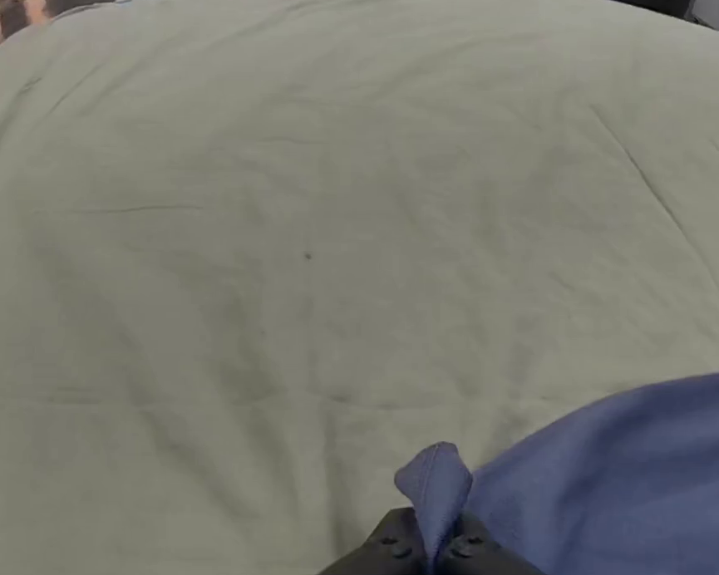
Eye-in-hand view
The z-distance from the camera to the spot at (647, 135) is 12 inches.
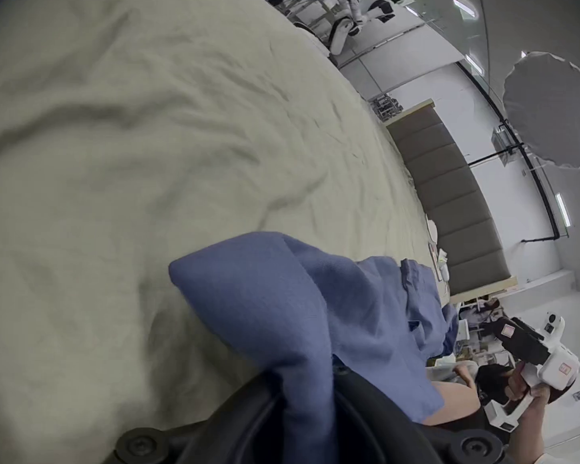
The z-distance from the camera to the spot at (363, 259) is 9 inches.
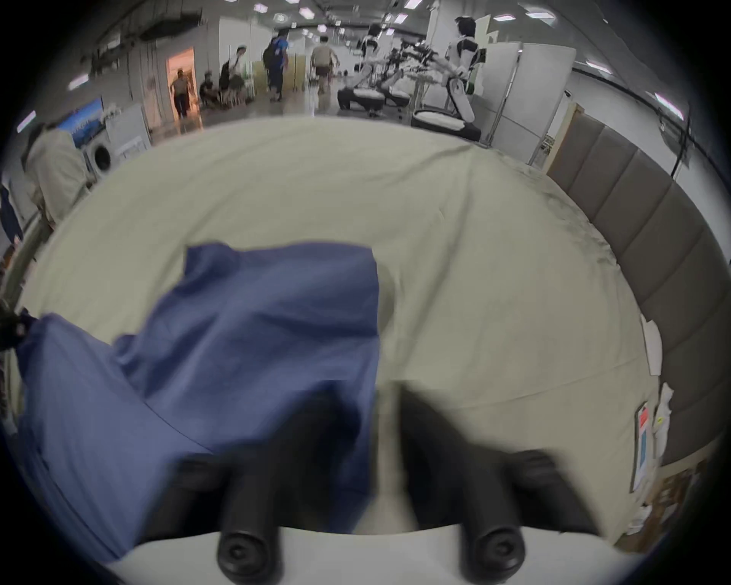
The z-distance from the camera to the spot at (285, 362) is 4 inches.
